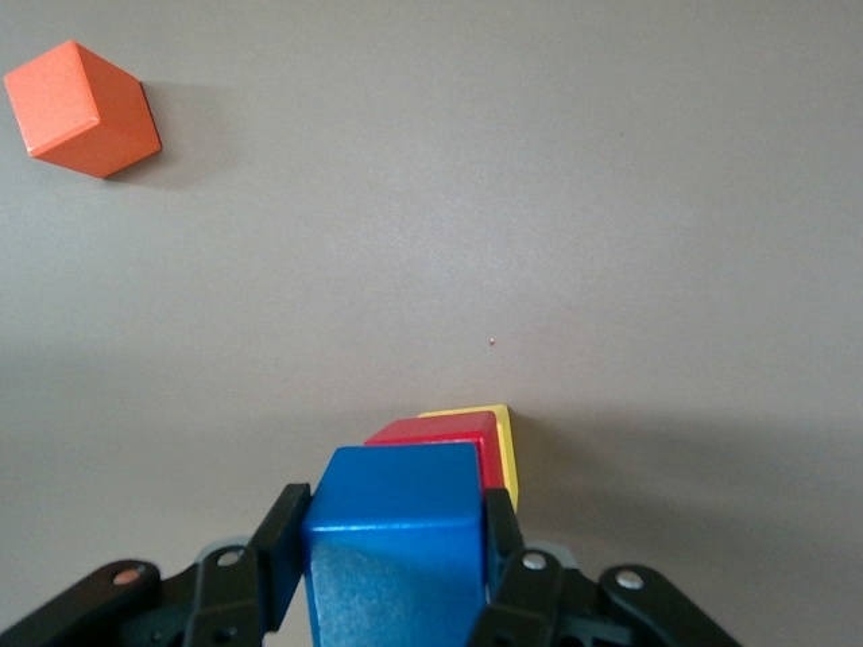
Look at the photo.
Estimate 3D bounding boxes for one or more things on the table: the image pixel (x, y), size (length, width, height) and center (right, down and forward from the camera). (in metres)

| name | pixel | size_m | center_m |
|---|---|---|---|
| orange cube | [76, 109] | [0.055, 0.054, 0.049] | [-0.203, -0.124, 0.314] |

